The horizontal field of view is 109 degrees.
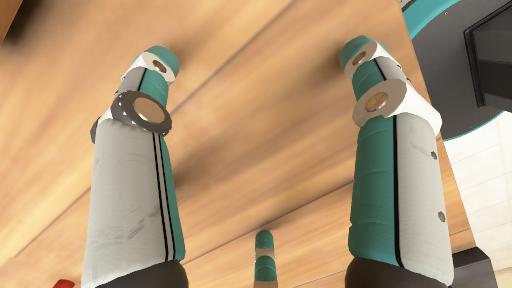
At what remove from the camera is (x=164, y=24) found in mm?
104

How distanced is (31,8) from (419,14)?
84.3 centimetres

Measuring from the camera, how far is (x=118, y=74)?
118mm

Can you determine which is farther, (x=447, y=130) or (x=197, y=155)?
(x=447, y=130)

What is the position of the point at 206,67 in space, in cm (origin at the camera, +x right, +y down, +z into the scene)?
(-3.1, -4.8, 11.6)

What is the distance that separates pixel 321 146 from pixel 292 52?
0.238ft

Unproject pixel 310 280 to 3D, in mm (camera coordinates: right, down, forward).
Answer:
(76, 189, 257)

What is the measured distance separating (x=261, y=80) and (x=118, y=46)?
88mm

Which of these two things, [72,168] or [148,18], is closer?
[148,18]

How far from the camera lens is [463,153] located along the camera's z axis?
3.618ft

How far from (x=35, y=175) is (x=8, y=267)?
204mm

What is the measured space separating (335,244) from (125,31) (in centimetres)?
26.7

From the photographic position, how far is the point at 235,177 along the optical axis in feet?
0.531

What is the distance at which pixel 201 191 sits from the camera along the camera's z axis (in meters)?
0.171

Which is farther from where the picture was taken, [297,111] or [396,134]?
[297,111]

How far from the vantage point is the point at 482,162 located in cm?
113.6

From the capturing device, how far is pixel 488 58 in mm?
558

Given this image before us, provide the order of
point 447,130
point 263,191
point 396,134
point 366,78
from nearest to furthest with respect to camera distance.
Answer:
point 396,134 < point 366,78 < point 263,191 < point 447,130

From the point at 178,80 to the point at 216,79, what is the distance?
0.025 metres

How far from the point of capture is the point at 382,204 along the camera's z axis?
41 mm

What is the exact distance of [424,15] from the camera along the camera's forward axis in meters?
0.558

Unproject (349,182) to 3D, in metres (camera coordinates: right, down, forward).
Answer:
(0.083, 0.034, 0.164)

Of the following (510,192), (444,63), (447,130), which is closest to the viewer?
(444,63)
